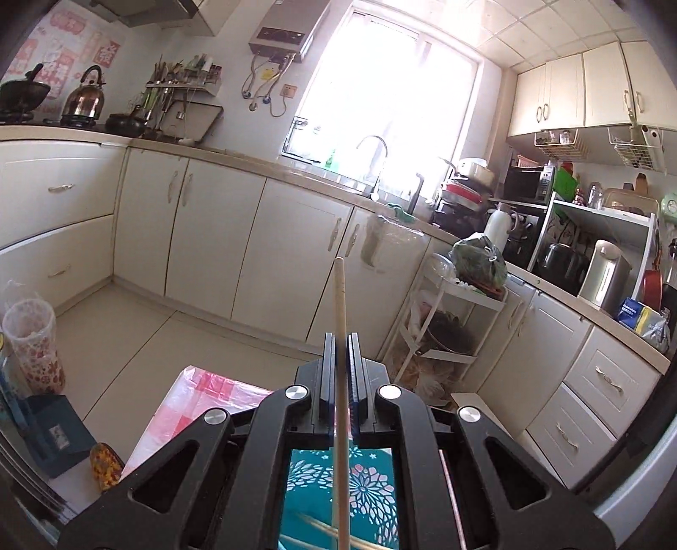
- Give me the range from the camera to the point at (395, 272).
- 100.9 centimetres
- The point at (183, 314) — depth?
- 112.6 centimetres
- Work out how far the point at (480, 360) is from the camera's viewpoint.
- 100.5 centimetres
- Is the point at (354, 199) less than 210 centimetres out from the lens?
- Yes
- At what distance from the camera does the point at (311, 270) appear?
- 109.0 centimetres
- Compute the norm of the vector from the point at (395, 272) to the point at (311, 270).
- 34.8 centimetres
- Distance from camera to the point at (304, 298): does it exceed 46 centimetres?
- Yes
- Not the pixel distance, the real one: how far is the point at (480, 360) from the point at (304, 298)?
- 85.1 centimetres
